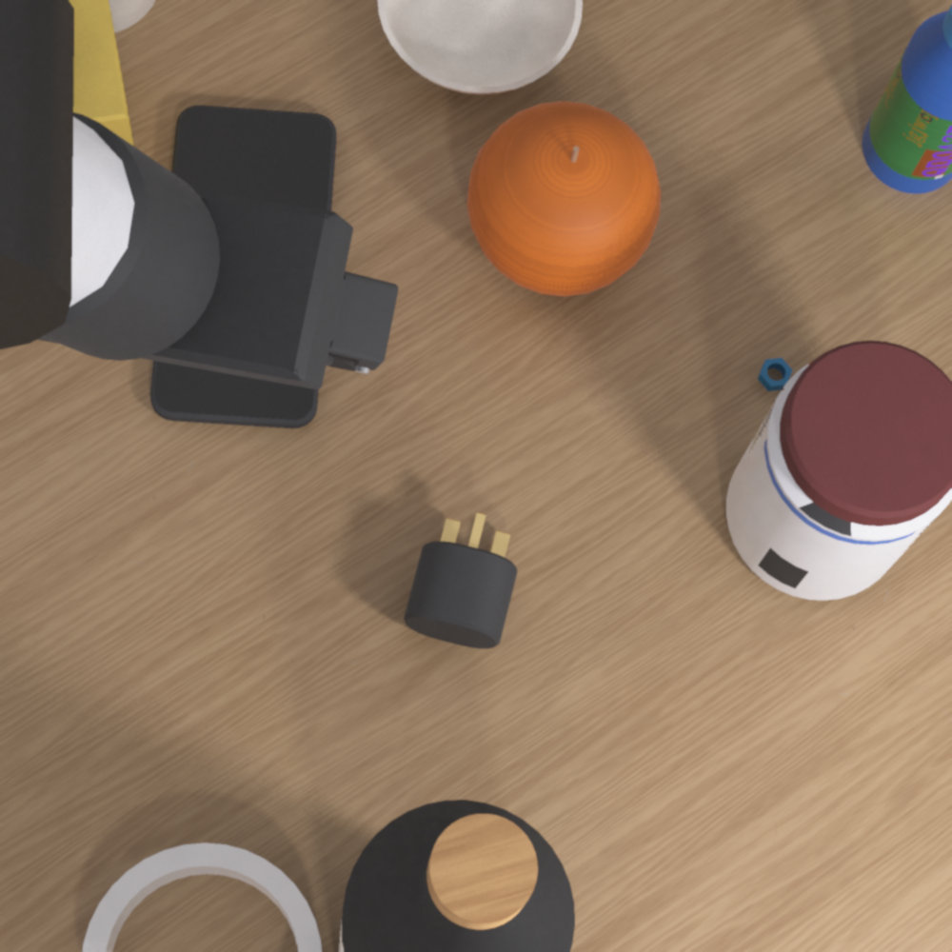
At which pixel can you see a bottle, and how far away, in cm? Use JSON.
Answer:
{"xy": [458, 885], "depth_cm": 60.9}

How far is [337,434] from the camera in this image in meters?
0.964

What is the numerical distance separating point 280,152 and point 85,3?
0.116 meters

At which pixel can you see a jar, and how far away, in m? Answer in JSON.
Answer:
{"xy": [844, 470], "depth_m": 0.846}

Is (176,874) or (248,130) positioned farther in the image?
(248,130)

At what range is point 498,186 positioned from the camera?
0.933m

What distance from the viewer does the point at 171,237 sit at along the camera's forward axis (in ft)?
2.000

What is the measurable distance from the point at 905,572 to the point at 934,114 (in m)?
0.198

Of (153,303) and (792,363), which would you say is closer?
(153,303)

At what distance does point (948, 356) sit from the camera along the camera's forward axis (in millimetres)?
995

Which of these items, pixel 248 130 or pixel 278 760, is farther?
pixel 248 130

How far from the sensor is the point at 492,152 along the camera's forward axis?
941 millimetres

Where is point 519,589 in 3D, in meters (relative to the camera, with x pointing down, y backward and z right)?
(0.049, -0.948, 0.019)

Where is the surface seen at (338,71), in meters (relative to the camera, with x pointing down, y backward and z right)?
(-0.186, -1.018, -0.063)

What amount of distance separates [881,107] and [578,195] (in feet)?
0.526

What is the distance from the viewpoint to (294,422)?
95.7 centimetres

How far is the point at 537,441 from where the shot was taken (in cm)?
96.9

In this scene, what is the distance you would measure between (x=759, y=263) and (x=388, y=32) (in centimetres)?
19.7

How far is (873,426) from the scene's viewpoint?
0.852m
